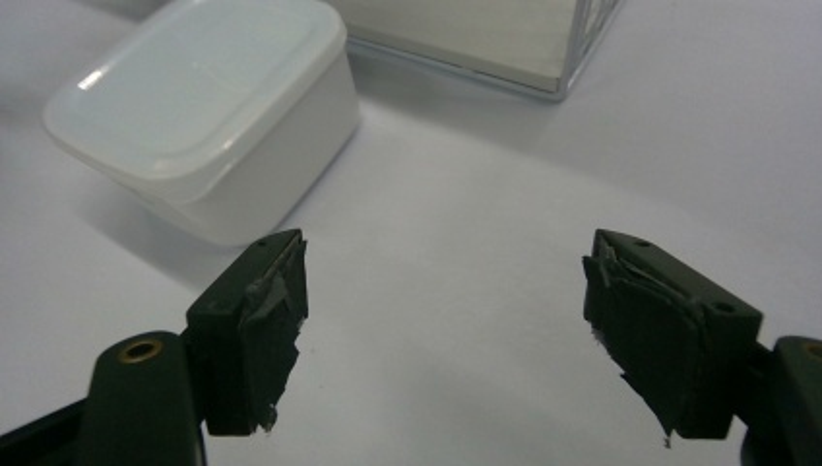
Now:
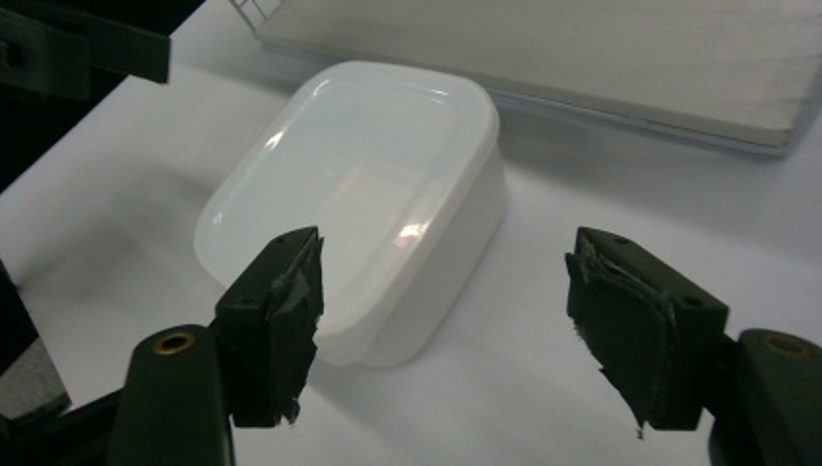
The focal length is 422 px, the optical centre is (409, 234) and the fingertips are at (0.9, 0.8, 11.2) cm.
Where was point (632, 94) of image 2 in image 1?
[462, 48]
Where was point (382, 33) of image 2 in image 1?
out of view
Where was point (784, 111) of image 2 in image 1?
[557, 67]
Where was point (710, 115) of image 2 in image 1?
[512, 65]
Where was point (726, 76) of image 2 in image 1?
[526, 42]
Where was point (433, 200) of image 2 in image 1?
[283, 79]
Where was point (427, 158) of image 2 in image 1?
[281, 53]
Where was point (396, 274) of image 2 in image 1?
[245, 130]
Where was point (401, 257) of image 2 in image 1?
[251, 117]
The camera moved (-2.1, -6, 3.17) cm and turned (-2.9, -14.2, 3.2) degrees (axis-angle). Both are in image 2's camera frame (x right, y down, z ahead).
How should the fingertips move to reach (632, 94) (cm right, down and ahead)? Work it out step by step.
Match in image 1: (462, 48)
Lens distortion: small
Corrected for the turn = (462, 48) rotated by (2.9, 14.2, -3.2) degrees = (564, 3)
Shift in y = 3 - 94 = -91 px
Pixels from centre = 3 - 234 = -231 px
Depth = (focal length × move down - pixels from centre × move ahead) / shift = (422 × (-6) - (-231) × 3.17) / (-91) = (-2532 - (-732.27)) / (-91) = -1799.73 / (-91) = 19.8 cm
Right of the camera = (x - centre x) × depth / focal length = (632 - 409) × 19.8 / 422 = 10.5 cm
Down from the camera = (y - centre y) × depth / focal length = (94 - 234) × 19.8 / 422 = -6.6 cm
From the fingertips = (right, down, depth) - fingertips = (10.5, -6.6, 19.8) - (0.9, 0.8, 11.2) = (9.6, -7.4, 8.6) cm
Would the fingertips close on that exact spot? no
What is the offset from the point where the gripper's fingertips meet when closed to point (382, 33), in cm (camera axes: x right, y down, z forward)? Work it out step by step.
Match in image 1: out of view, so can't triangulate
Estimated depth ≈ 30.7 cm
Right of the camera = (x - centre x) × depth / focal length = (382 - 409) × 30.7 / 422 = -2.0 cm
Down from the camera = (y - centre y) × depth / focal length = (33 - 234) × 30.7 / 422 = -14.6 cm
From the fingertips = (right, down, depth) - fingertips = (-2.0, -14.6, 30.7) - (0.9, 0.8, 11.2) = (-2.9, -15.4, 19.5) cm
Would the fingertips close on that exact spot? no
